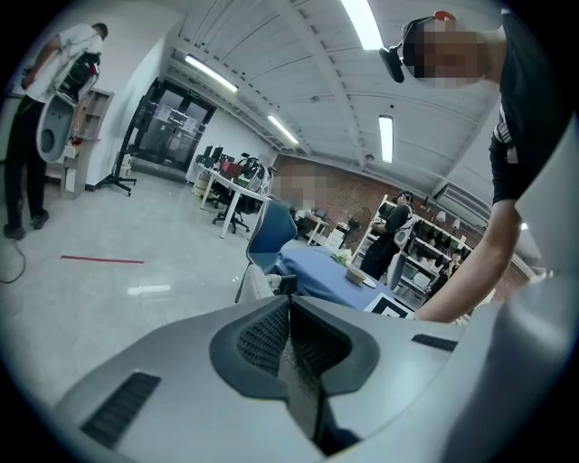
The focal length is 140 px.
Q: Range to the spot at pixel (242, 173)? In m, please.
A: That's 1.690 meters.
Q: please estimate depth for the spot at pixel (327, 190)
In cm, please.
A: The spot at pixel (327, 190) sits about 424.5 centimeters away.
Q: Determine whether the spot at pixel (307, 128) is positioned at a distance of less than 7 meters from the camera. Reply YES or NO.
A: YES
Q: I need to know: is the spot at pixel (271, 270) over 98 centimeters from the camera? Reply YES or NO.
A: NO
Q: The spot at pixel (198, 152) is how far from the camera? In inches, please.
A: The camera is 142.4 inches from the spot at pixel (198, 152).
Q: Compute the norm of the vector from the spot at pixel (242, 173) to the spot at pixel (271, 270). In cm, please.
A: About 155.1 centimeters apart.
